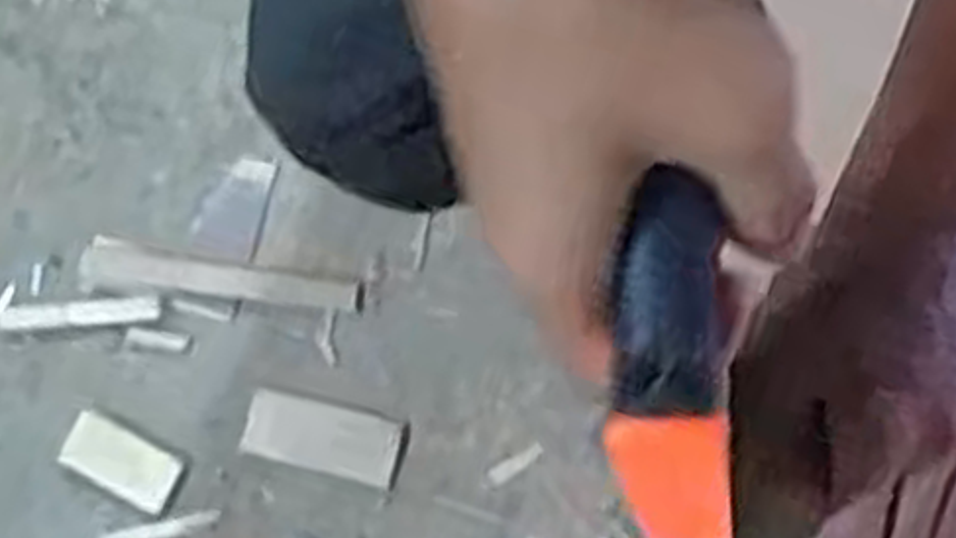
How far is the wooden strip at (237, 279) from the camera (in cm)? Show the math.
Opposite edges: (79, 261), (361, 290)
Real span ≈ 25.7 cm
Apparent span = sqrt((361 - 79)^2 + (290 - 261)^2) = 283 px
Focal length ≈ 1510 px
Distance from the camera = focal length * real span / apparent span = 1510 * 25.7 / 283 = 137.1 cm
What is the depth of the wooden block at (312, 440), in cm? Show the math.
Opposite edges: (245, 419), (400, 459)
Real span ≈ 14.1 cm
Apparent span = sqrt((400 - 245)^2 + (459 - 419)^2) = 160 px
Distance from the camera = focal length * real span / apparent span = 1510 * 14.1 / 160 = 133.1 cm
